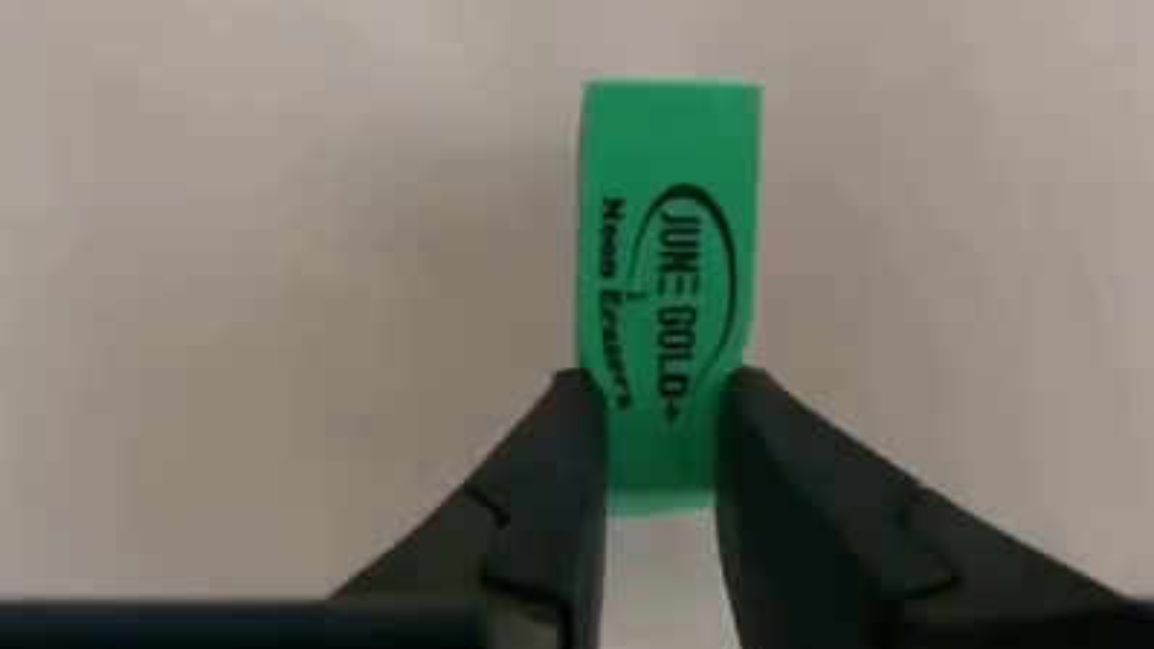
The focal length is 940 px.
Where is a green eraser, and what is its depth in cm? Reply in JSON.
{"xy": [671, 241], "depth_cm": 9.7}
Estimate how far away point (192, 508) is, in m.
0.12
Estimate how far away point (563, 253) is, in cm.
13.0
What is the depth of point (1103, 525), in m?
0.14
